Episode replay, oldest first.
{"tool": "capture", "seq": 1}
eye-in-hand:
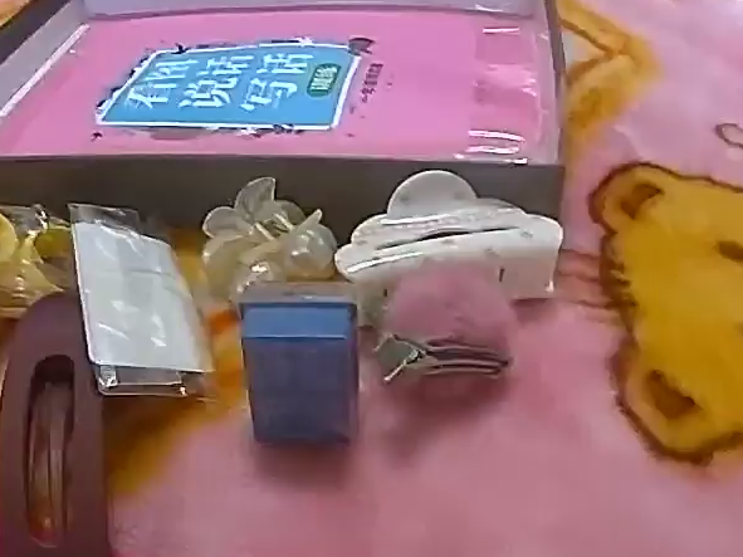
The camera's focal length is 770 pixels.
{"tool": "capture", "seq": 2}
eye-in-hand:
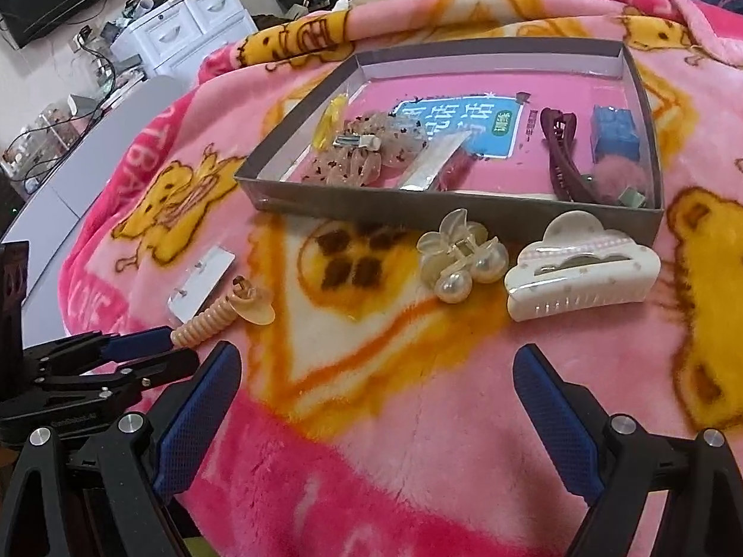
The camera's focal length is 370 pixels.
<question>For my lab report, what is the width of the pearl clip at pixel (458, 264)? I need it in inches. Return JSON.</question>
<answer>{"answer_in": 1.7}</answer>
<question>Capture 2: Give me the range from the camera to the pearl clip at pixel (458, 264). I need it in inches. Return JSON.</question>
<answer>{"answer_in": 6.9}</answer>
